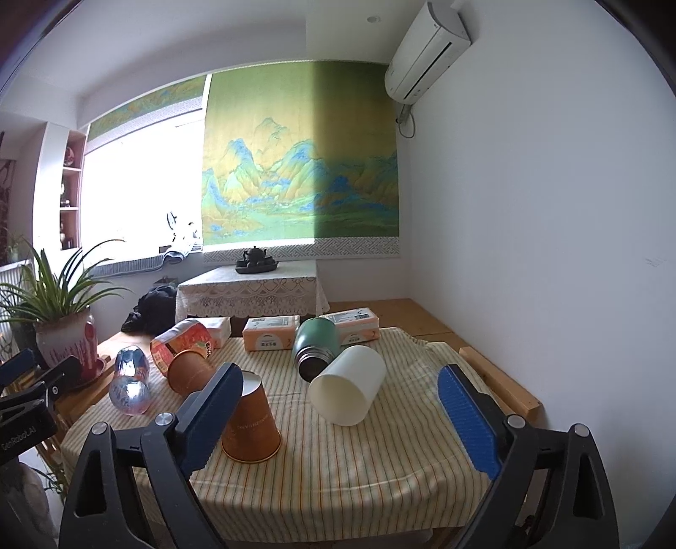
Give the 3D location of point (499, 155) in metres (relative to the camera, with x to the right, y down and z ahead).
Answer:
(0.643, -0.552, 0.793)

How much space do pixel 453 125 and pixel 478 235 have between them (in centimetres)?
62.1

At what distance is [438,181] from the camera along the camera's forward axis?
1358 mm

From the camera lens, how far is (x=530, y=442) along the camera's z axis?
1.95 inches

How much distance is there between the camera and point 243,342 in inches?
20.94

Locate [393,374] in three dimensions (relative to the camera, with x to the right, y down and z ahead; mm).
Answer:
(86, 131, 396)

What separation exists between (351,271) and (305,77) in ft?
5.281

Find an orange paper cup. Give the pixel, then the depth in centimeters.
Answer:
(252, 424), 22.3 centimeters

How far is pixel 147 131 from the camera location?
5.122ft

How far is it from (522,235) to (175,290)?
1822 mm

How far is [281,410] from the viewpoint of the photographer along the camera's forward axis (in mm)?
321

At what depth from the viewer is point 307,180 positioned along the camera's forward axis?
5.675ft

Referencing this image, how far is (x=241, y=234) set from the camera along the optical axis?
1.787 m

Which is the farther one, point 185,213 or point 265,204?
point 185,213

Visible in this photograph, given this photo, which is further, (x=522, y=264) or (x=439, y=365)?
(x=522, y=264)

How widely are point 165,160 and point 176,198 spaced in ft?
1.621

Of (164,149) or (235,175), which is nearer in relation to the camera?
(235,175)

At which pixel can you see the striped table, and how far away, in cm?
(359, 477), 21.0 cm

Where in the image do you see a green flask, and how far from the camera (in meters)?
(317,346), 0.369 meters

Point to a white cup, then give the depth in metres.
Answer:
(348, 390), 0.276 metres

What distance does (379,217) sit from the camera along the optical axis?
184.4cm
